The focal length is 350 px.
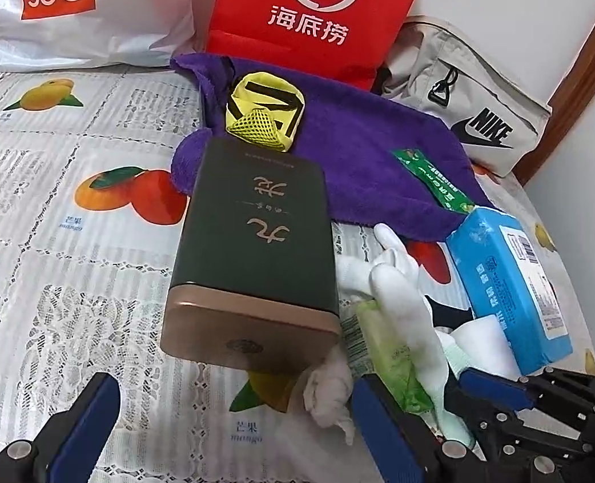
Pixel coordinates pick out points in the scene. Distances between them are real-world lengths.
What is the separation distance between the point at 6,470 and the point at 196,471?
0.12 m

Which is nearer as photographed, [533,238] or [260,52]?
[260,52]

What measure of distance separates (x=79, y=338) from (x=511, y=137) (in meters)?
0.64

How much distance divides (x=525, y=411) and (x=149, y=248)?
0.27m

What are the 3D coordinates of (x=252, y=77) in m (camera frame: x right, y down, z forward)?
(-0.042, -0.175, 0.344)

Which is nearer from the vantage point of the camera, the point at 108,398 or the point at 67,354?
the point at 108,398

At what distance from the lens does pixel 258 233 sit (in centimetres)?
16.8

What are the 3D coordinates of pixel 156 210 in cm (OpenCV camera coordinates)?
(-9.7, -2.3, 23.0)

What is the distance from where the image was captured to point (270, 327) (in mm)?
150

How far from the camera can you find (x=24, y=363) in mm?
134

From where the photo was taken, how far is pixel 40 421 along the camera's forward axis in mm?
122

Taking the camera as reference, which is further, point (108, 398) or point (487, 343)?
point (487, 343)

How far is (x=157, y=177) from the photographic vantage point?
24.8cm

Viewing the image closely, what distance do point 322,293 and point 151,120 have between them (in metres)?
0.24

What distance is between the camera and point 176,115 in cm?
30.8

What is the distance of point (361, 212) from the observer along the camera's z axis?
0.923 ft

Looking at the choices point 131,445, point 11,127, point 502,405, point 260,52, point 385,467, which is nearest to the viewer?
point 385,467

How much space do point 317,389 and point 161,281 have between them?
0.366 ft

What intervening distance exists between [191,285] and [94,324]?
7.8 cm

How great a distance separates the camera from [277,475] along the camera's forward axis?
0.509ft

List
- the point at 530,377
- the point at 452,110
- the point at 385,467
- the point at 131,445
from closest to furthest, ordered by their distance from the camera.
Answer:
1. the point at 385,467
2. the point at 131,445
3. the point at 530,377
4. the point at 452,110

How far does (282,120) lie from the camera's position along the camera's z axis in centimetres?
32.2

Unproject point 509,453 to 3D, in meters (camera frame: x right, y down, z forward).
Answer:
(0.119, 0.104, 0.136)
